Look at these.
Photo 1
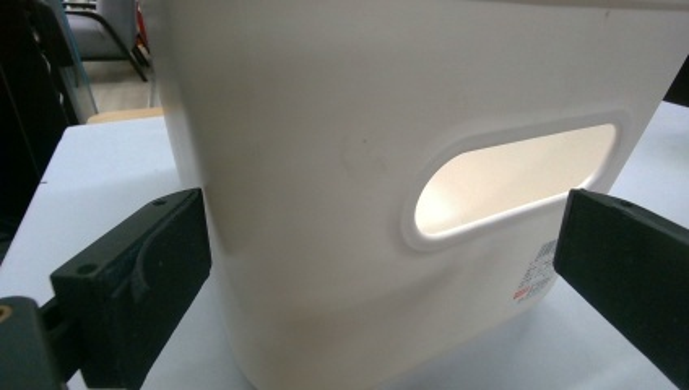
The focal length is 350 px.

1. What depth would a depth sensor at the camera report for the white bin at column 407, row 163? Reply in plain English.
Roughly 0.069m.
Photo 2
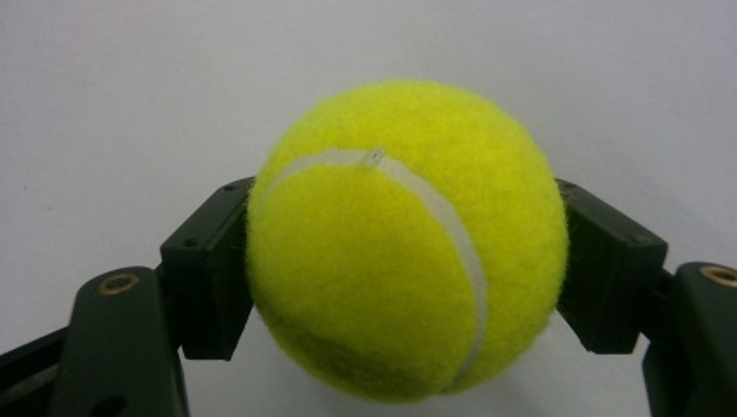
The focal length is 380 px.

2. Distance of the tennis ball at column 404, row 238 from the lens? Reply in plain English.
About 0.061m from the camera.
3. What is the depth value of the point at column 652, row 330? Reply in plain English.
Its depth is about 0.071m.
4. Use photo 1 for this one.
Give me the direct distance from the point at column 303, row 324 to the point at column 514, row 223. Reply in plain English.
My estimate is 0.079m.
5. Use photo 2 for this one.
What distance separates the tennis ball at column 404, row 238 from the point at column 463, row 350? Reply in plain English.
They're about 0.023m apart.
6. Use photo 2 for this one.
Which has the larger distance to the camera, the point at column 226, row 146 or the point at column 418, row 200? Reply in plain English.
The point at column 226, row 146 is more distant.
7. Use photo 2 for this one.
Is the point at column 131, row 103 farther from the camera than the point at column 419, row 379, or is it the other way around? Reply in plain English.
That's the point at column 131, row 103.
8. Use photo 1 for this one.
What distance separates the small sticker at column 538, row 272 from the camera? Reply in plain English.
I'd estimate 0.161m.
